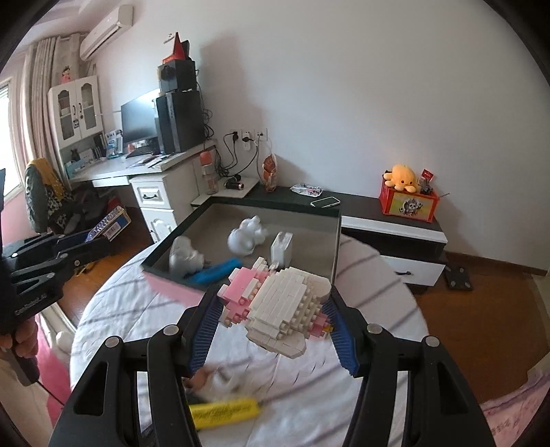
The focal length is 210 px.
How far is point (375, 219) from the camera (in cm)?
101.1
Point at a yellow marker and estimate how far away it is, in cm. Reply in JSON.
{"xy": [225, 411], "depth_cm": 15.6}
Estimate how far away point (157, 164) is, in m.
0.931
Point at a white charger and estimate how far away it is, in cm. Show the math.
Location: (283, 246)
Edges: (270, 250), (291, 251)
Size in pixels = √((291 − 270)² + (251 − 250)²) = 21 px
Actual size ≈ 3.2 cm
Distance from the camera = focal length × actual size ÷ size in pixels = 210 × 3.2 ÷ 21 = 32.0 cm
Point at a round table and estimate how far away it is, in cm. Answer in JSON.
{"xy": [378, 296], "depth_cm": 27.9}
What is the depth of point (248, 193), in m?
1.298
